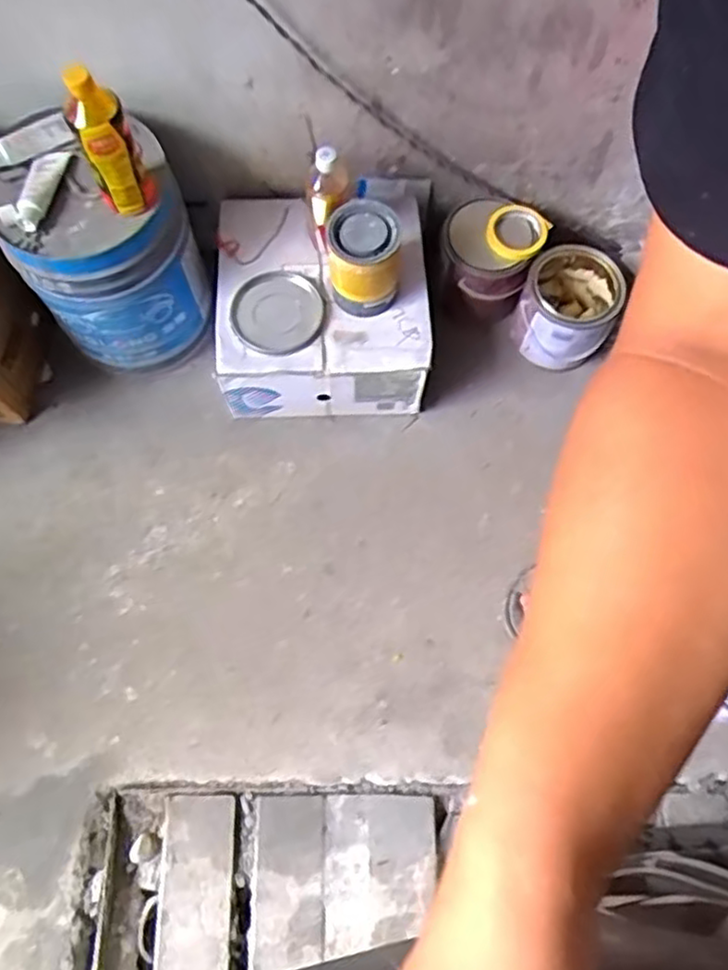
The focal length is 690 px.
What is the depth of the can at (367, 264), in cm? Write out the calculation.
Edge pixels: (362, 198), (362, 317)
Actual span: about 18.1 cm
Span in the image = 317 - 198 = 119 px
Distance = focal length * actual span / span in the image = 690 * 18.1 / 119 = 104.9 cm
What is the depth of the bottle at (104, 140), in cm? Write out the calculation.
Edge pixels: (70, 65), (142, 213)
Actual span: about 20.3 cm
Span in the image = sqrt((142 - 70)^2 + (213 - 65)^2) = 165 px
Distance = focal length * actual span / span in the image = 690 * 20.3 / 165 = 84.9 cm
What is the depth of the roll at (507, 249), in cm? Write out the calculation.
Edge pixels: (488, 219), (542, 248)
Actual span: about 10.4 cm
Span in the image = sqrt((542 - 488)^2 + (248 - 219)^2) = 61 px
Distance = focal length * actual span / span in the image = 690 * 10.4 / 61 = 117.6 cm
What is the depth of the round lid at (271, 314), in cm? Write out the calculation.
Edge pixels: (230, 315), (325, 315)
Actual span: about 15.4 cm
Span in the image = 325 - 230 = 95 px
Distance = focal length * actual span / span in the image = 690 * 15.4 / 95 = 111.9 cm
